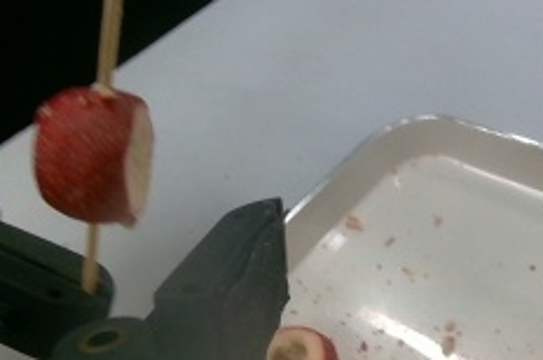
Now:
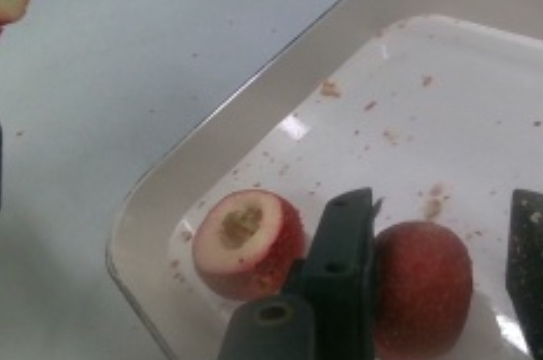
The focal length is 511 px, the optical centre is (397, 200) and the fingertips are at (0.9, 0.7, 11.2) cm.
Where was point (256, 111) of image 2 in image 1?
[291, 243]
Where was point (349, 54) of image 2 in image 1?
[369, 190]
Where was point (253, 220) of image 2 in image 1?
[298, 354]
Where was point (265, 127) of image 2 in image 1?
[298, 256]
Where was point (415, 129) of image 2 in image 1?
[430, 267]
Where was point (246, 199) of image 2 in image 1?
[292, 336]
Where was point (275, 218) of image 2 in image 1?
[318, 356]
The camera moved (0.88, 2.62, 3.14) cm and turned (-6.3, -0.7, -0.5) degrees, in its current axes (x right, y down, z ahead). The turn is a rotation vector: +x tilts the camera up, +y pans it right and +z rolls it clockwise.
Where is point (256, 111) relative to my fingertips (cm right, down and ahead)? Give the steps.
In image 1: (291, 243)
Lens distortion: small
With the camera's turn undone = (291, 243) rotated by (6.3, 0.7, 0.5) degrees = (298, 186)
Disparity in y = 186 - 111 = 75 px
Pixels from centre = 186 - 200 = -14 px
Depth = (focal length * move down - pixels from centre * move ahead) / disparity = (511 * 2.62 - (-14) * 3.14) / 75 = (1338.82 - (-43.96)) / 75 = 1382.78 / 75 = 18.4 cm
Right of the camera = (x - centre x) * depth / focal length = (256 - 397) * 18.4 / 511 = -5.1 cm
Down from the camera = (y - centre y) * depth / focal length = (111 - 200) * 18.4 / 511 = -3.2 cm
From the fingertips = (right, down, depth) - fingertips = (-5.1, -3.2, 18.4) - (0.9, 0.7, 11.2) = (-6.0, -3.9, 7.2) cm
If I closed now, would that point be between the fingertips? no
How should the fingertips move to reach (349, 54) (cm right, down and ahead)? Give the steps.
In image 1: (369, 190)
Lens distortion: small
With the camera's turn undone = (369, 190) rotated by (6.3, 0.7, 0.5) degrees = (375, 133)
Disparity in y = 133 - 54 = 79 px
Pixels from centre = 133 - 200 = -67 px
Depth = (focal length * move down - pixels from centre * move ahead) / disparity = (511 * 2.62 - (-67) * 3.14) / 79 = (1338.82 - (-210.38)) / 79 = 1549.2 / 79 = 19.6 cm
Right of the camera = (x - centre x) * depth / focal length = (349 - 397) * 19.6 / 511 = -1.8 cm
Down from the camera = (y - centre y) * depth / focal length = (54 - 200) * 19.6 / 511 = -5.6 cm
From the fingertips = (right, down, depth) - fingertips = (-1.8, -5.6, 19.6) - (0.9, 0.7, 11.2) = (-2.7, -6.3, 8.4) cm
If I closed now, would that point be between the fingertips? no
